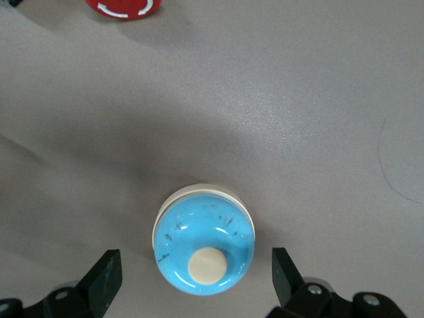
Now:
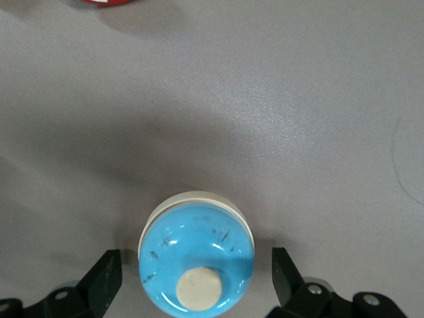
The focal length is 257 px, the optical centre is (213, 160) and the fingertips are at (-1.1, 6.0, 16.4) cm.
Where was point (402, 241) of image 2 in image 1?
[387, 230]
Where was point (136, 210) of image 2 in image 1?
[150, 200]
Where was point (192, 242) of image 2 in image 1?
[201, 226]
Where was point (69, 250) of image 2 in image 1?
[89, 235]
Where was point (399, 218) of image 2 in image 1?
[384, 210]
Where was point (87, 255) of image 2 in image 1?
[106, 240]
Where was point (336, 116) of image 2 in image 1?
[328, 118]
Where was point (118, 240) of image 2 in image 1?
[133, 227]
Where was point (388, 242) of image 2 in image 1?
[374, 231]
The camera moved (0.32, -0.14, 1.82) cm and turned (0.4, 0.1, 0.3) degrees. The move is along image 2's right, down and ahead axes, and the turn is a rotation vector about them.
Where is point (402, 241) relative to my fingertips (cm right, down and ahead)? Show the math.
In image 1: (387, 230)
Lens distortion: small
Without the rotation = (387, 230) rotated by (-0.4, -0.1, -0.3) degrees = (387, 231)
Parallax in x = 387 - 402 = -15 px
Pixels from centre = 387 - 213 = 174 px
Depth = (focal length * move right - pixels from centre * move ahead) / parallax = (257 * 0.32 - 174 * 1.82) / (-15) = (82.24 - 316.68) / (-15) = -234.44 / (-15) = 15.6 cm
Right of the camera: about 11.6 cm
Down from the camera: about 5.0 cm
Offset = (right, down, depth) - fingertips = (11.6, 5.0, 15.6) - (-1.1, 6.0, 16.4) = (12.7, -1.0, -0.8) cm
Is that point where the fingertips would close? no
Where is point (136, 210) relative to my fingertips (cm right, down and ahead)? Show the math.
In image 1: (150, 200)
Lens distortion: small
Without the rotation = (150, 200) rotated by (-0.4, -0.1, -0.3) degrees = (150, 202)
Parallax in x = 150 - 136 = 14 px
Pixels from centre = 150 - 213 = -63 px
Depth = (focal length * move right - pixels from centre * move ahead) / parallax = (257 * 0.32 - (-63) * 1.82) / 14 = (82.24 - (-114.66)) / 14 = 196.9 / 14 = 14.1 cm
Right of the camera = (x - centre x) * depth / focal length = (136 - 213) * 14.1 / 257 = -4.2 cm
Down from the camera = (y - centre y) * depth / focal length = (210 - 160) * 14.1 / 257 = 2.7 cm
Offset = (right, down, depth) - fingertips = (-4.2, 2.7, 14.1) - (-1.1, 6.0, 16.4) = (-3.1, -3.3, -2.3) cm
Is that point where the fingertips would close? no
